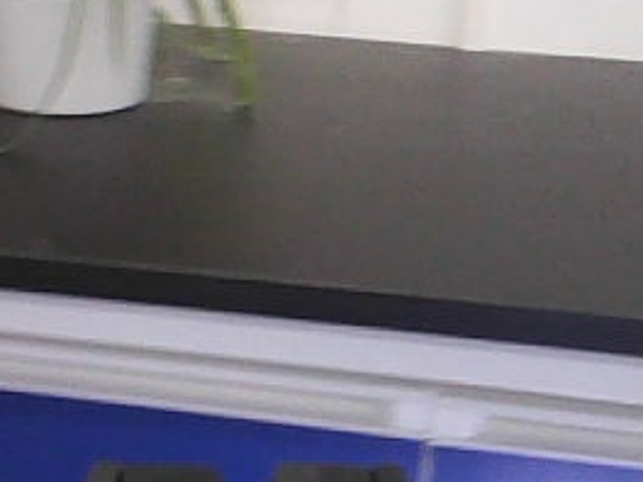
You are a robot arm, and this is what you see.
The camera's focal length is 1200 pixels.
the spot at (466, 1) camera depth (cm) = 132.4
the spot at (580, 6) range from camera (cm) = 132.0
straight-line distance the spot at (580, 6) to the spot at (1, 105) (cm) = 66.2
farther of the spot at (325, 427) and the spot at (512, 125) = spot at (512, 125)
